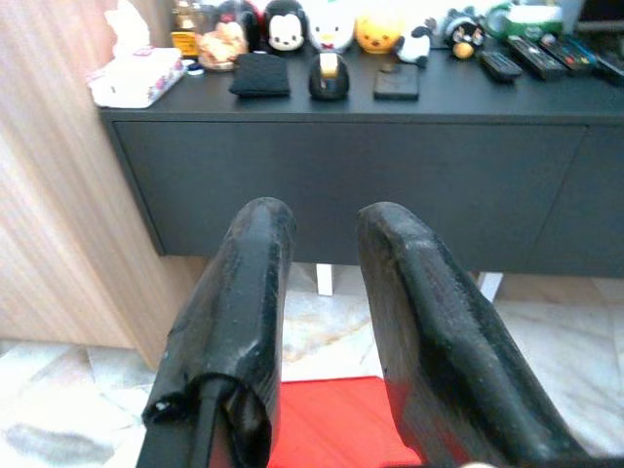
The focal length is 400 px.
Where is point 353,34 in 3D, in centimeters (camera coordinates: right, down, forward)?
(9.8, -43.9, 88.8)

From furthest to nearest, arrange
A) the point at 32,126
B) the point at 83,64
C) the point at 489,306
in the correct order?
the point at 83,64 > the point at 32,126 > the point at 489,306

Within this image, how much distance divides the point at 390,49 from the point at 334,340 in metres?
0.687

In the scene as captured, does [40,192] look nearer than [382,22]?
Yes

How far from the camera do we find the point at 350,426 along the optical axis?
371 mm

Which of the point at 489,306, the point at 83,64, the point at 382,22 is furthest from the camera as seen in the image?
the point at 382,22

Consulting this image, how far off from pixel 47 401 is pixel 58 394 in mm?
23

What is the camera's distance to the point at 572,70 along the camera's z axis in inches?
27.87

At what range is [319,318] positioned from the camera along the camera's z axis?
1.026 meters

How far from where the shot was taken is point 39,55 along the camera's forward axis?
1.868 feet

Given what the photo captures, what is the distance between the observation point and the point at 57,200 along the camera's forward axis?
61.4 cm

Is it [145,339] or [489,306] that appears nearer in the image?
[489,306]

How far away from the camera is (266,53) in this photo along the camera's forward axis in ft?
2.618

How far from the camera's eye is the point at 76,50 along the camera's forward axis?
638 mm

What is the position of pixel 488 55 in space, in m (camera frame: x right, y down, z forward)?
(0.351, -0.340, 0.766)

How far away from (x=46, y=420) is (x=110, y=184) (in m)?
0.555

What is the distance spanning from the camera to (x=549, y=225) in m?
0.728

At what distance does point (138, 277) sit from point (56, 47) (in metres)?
0.449

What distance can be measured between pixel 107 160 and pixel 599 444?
1.091m

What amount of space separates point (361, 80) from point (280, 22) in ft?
0.806

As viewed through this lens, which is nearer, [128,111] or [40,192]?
[40,192]

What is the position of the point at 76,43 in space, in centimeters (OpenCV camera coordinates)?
(-37.9, -30.1, 63.8)

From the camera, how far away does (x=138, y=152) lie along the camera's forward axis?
0.728 m
